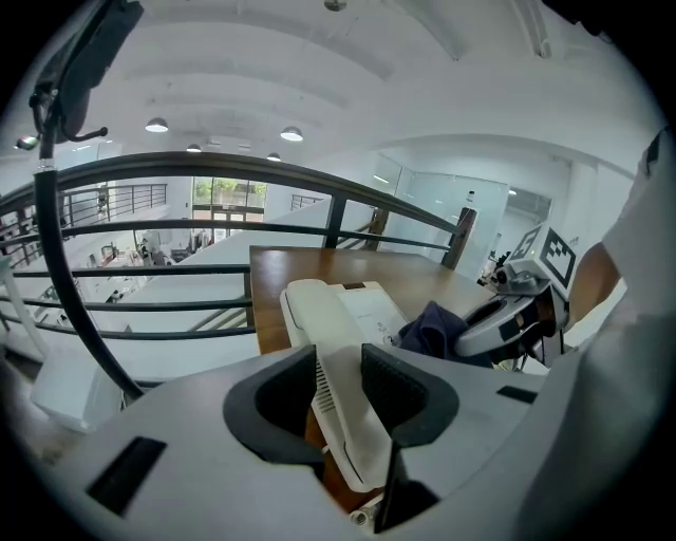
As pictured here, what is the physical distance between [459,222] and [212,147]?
24.417ft

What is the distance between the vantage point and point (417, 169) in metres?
4.087

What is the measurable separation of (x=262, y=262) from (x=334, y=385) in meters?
0.372

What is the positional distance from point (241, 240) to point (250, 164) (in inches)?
63.81

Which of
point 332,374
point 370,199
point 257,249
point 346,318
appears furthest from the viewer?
point 370,199

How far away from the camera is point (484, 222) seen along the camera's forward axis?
9.205 ft

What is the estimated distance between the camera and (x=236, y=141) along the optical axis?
413.3 cm

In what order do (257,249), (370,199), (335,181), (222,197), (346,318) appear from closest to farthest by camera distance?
(346,318), (257,249), (335,181), (370,199), (222,197)

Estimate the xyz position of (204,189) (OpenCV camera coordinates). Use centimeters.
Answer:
(-551.8, -329.4, 501.5)

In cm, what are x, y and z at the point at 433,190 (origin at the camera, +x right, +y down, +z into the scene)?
(272.7, -225.8, 390.0)

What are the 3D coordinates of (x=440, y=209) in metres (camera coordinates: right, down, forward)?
(2.803, -1.633, 3.770)

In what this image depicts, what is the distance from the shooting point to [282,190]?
18.066ft

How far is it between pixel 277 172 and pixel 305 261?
1.016 ft

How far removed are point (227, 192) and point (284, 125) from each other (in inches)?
137.90

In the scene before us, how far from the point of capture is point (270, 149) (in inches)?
191.24

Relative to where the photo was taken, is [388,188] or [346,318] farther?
[388,188]

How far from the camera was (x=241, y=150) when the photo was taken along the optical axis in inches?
177.52

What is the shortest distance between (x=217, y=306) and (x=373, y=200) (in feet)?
2.731

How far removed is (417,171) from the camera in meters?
4.194

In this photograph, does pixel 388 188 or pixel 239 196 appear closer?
pixel 388 188

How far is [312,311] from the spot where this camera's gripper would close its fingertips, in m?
0.039

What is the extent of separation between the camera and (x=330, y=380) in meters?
0.098

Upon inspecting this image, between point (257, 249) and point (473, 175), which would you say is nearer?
point (257, 249)

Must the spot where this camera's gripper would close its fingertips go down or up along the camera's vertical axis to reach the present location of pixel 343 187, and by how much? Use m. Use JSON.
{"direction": "up", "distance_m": 0.375}

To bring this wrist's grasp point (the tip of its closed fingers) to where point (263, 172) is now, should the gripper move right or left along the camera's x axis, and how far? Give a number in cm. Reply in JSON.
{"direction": "left", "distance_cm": 24.5}

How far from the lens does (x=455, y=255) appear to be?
1.497m

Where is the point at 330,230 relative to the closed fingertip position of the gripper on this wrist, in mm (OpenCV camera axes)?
(-45, -227, 594)
